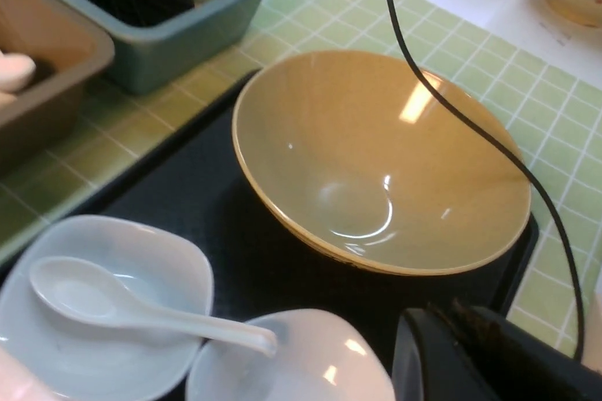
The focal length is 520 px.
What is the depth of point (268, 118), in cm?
41.7
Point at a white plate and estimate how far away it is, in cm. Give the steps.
Position in the image: (323, 379)
Endpoints: (194, 363), (380, 363)
Size in the image = 380 - 194 = 186 px
Real size ≈ 12.4 cm
Distance from the camera = focal length * real size / size in the image = 520 * 12.4 / 186 = 34.7 cm
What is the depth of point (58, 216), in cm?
40.6
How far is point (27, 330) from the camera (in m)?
0.318
